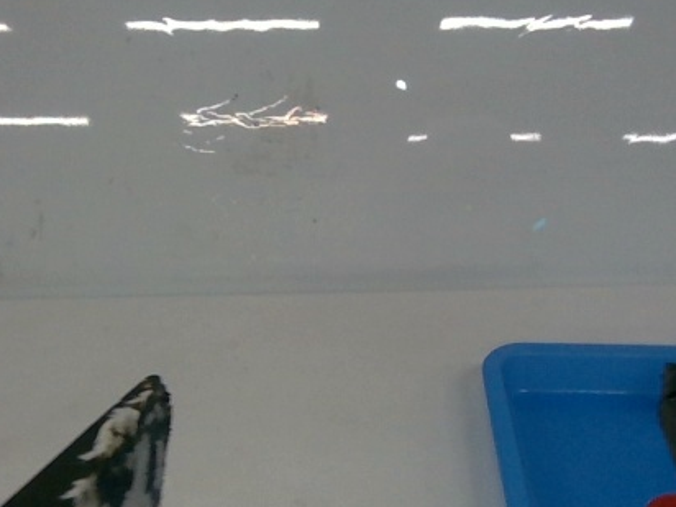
Quick one: fingertip distance to the shallow blue tray at (x=545, y=460)? Reply in plain English.
The gap between the jaw tips and the shallow blue tray at (x=545, y=460) is about 37.7 cm.
